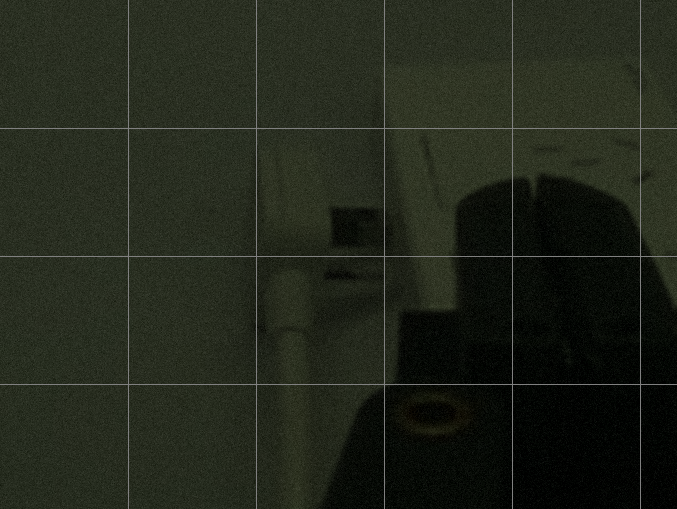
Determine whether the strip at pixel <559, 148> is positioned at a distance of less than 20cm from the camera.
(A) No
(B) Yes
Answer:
(A) No
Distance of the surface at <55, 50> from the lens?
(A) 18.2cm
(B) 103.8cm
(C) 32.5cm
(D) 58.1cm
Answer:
(C) 32.5cm
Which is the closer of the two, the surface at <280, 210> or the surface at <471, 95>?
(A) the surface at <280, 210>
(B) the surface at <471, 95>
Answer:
(A) the surface at <280, 210>
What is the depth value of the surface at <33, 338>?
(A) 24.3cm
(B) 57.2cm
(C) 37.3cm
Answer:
(A) 24.3cm
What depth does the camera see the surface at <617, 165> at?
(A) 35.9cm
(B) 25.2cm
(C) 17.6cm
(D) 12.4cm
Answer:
(B) 25.2cm
